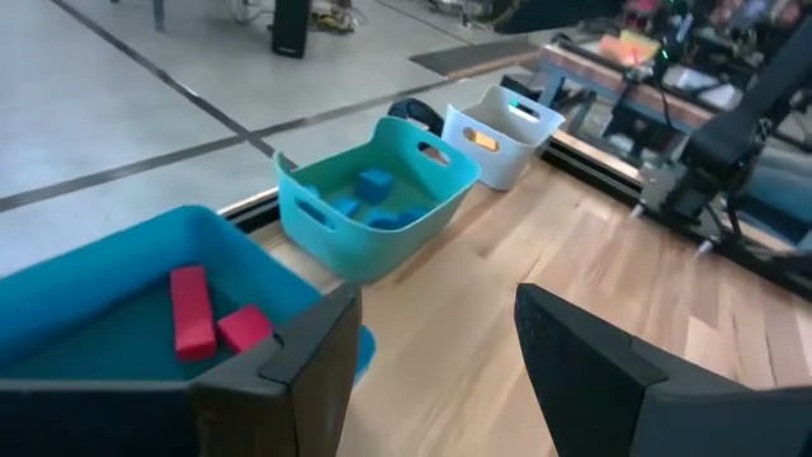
What distance separates the blue block seen at column 373, row 184 from the camera, in metres?
=> 0.457
What's the actual width across the blue block seen at column 373, row 184, in metres?
=> 0.040
In three-dimensional space, how far apart are the blue block seen at column 373, row 184 and the teal bin seen at column 359, row 249, in metres?
=> 0.136
please estimate depth for the teal bin seen at column 359, row 249
Report lengths in metres.
=> 0.339
